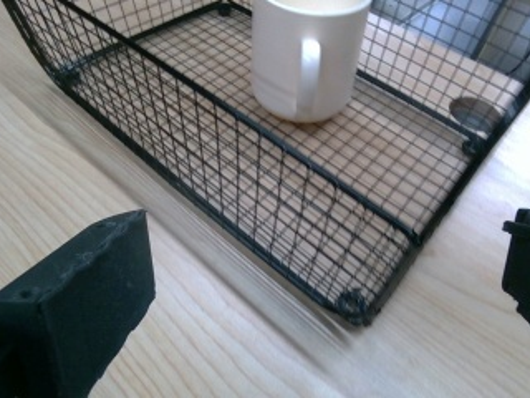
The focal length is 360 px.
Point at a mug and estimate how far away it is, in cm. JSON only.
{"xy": [307, 30], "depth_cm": 22.1}
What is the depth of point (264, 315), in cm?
20.4
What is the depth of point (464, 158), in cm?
29.2
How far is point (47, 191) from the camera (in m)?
0.241
